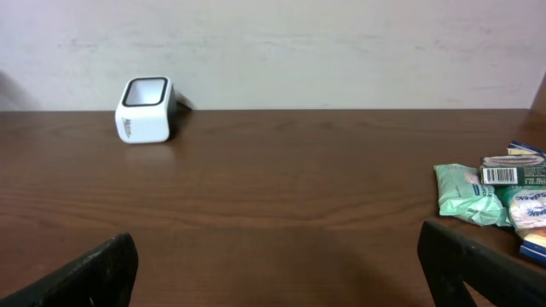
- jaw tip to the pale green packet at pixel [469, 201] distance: 31.7cm
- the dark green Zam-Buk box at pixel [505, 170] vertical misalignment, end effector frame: Down 8.3cm
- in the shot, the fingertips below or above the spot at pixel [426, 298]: Above
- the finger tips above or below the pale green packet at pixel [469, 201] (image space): Below
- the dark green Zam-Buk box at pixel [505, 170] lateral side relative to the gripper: Right
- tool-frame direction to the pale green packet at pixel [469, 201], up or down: Down
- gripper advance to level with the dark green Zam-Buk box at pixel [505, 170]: 21.7cm
